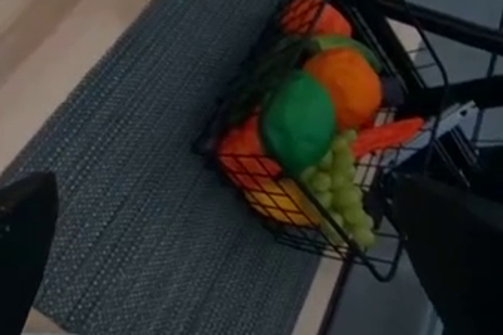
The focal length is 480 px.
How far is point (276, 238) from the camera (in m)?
0.536
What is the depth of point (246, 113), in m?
0.460
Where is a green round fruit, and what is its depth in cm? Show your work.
Pixel: (296, 122)
Edge pixels: (270, 155), (328, 93)
Apparent span = √((328 - 270)² + (155 - 93)²) = 85 px
Real span ≈ 7.3 cm
Distance = focal length × real span / apparent span = 480 × 7.3 / 85 = 41.2 cm
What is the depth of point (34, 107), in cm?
38.4
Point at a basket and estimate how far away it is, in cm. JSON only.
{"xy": [286, 207], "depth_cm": 47.4}
